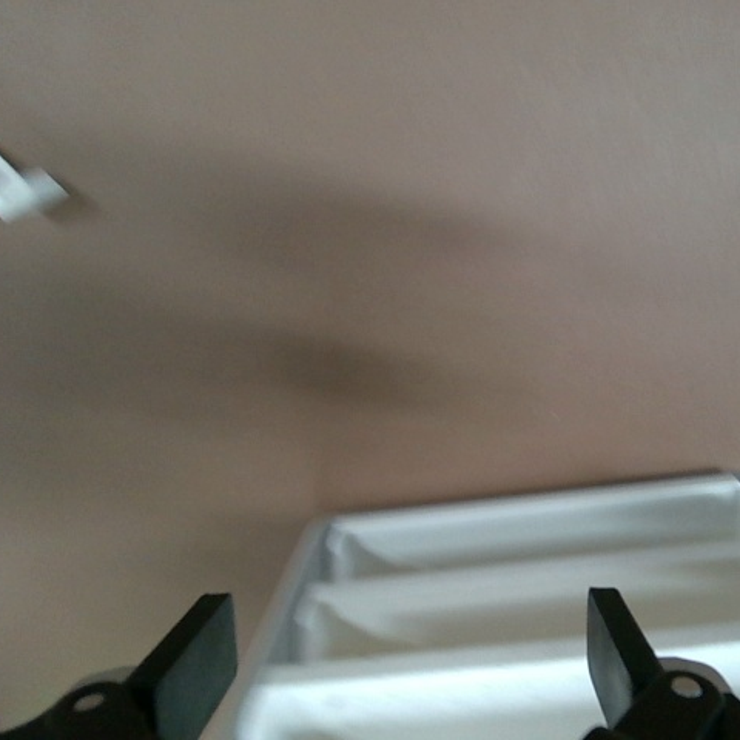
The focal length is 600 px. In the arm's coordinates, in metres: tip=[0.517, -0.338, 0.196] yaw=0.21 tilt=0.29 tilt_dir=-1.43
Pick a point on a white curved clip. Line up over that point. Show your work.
White curved clip: pixel (13, 193)
Spot straight below the gripper: (440, 357)
Offset right in the image ≈ -0.220 m
Offset up in the image ≈ 0.098 m
Image right, in the arm's axes = (cos(yaw), sin(yaw)) = (cos(0.21), sin(0.21)) = (0.978, 0.208)
Image up, in the arm's axes = (-sin(yaw), cos(yaw)) = (-0.208, 0.978)
Move = offset right × image right + offset up × image up = -0.220 × (0.978, 0.208) + 0.098 × (-0.208, 0.978) = (-0.236, 0.050) m
New position = tip + move = (0.517, -0.338) + (-0.236, 0.050) = (0.281, -0.288) m
Length of the move = √((-0.236)² + 0.050²) = 0.241 m
Lined up already (within 0.02 m)? 0.241 ≥ 0.02, so no
